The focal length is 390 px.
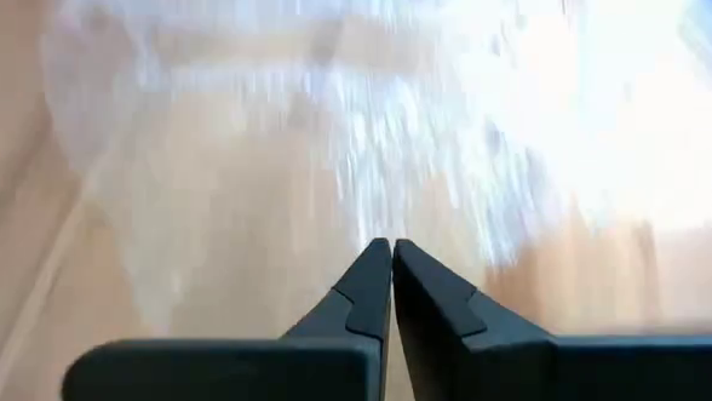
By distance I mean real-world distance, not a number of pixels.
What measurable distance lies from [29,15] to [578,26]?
0.266 meters

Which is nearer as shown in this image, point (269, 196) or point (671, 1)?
point (269, 196)

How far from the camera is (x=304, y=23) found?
187 millimetres

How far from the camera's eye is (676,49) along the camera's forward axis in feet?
0.680

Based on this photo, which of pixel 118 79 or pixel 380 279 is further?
pixel 118 79

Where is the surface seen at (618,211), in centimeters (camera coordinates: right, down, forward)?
(11.4, 0.5, 16.7)

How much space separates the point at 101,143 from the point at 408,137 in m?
0.124

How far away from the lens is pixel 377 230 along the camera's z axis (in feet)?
0.508

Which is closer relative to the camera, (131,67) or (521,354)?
(521,354)

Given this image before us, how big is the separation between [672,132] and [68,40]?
11.17 inches

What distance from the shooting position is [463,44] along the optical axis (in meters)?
0.192

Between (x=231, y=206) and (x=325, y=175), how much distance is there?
0.038 meters

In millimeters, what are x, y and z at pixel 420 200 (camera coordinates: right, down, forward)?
(27, 0, 161)

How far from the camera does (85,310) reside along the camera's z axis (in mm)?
133

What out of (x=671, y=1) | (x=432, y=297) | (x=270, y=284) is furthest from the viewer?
(x=671, y=1)

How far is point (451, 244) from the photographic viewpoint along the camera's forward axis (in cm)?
15.6

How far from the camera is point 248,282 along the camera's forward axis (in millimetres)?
144

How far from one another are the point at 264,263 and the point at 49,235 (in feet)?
0.249

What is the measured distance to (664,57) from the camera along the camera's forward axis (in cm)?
20.4

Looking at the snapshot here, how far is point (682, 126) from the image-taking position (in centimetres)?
18.9

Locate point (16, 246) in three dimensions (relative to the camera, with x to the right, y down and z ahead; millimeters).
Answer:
(-118, 16, 138)

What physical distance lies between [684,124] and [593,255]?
0.311 ft

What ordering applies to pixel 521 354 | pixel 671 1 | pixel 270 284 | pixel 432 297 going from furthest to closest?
pixel 671 1 > pixel 270 284 > pixel 432 297 > pixel 521 354
